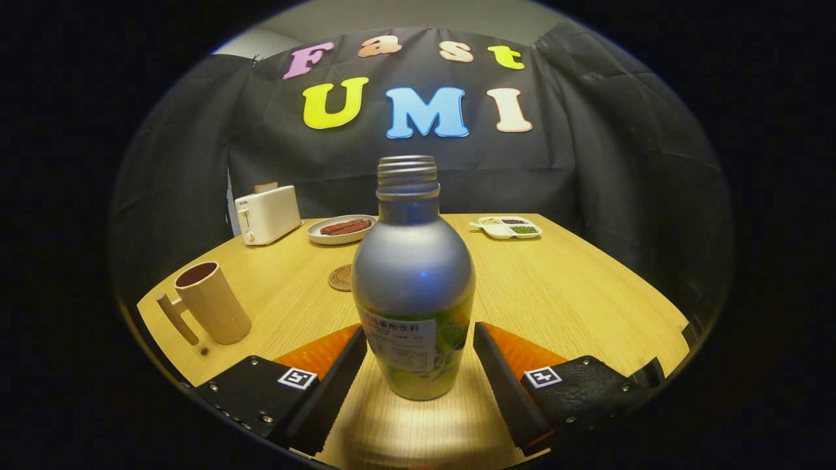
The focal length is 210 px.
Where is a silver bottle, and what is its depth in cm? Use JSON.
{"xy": [414, 281], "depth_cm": 8.6}
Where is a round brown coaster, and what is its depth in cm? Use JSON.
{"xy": [340, 277], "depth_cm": 33.3}
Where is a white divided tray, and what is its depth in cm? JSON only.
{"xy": [509, 226], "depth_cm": 48.3}
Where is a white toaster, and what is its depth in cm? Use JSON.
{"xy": [266, 214], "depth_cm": 47.2}
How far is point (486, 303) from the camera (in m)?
0.25
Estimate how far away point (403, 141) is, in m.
0.71
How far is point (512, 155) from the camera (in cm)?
67.7
